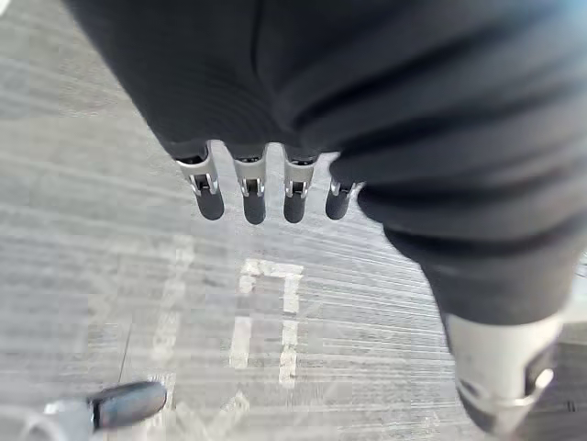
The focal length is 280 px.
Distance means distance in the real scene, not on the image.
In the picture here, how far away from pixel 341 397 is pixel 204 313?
409mm

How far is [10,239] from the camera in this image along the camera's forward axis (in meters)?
0.535

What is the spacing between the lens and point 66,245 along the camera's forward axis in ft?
1.871

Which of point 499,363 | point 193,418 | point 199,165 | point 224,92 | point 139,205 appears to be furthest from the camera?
point 139,205

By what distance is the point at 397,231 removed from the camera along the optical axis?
0.069m

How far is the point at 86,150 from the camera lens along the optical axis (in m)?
0.655

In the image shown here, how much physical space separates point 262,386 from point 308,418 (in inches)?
5.39

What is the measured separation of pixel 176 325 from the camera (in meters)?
0.604

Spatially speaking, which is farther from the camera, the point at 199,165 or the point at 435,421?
the point at 435,421

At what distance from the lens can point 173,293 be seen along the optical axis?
624 millimetres

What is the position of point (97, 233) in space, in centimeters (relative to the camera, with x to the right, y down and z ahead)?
(-44.2, 1.2, 60.1)

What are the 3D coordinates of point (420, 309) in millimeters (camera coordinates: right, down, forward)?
(402, 274, 945)

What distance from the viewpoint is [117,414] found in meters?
0.486

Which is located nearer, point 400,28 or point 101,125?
point 400,28

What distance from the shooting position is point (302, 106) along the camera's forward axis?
5.5cm

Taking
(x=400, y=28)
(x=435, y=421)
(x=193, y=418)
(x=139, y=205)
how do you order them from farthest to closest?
(x=435, y=421) > (x=139, y=205) > (x=193, y=418) > (x=400, y=28)

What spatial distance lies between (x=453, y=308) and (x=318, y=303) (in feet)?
2.408

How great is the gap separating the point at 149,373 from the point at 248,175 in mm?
574

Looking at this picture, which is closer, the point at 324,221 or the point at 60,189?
the point at 60,189

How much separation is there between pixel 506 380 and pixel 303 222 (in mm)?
774

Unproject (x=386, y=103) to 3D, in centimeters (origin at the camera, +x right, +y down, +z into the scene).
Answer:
(1.4, -2.0, 4.6)

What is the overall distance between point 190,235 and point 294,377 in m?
0.430

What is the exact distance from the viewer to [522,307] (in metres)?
0.061
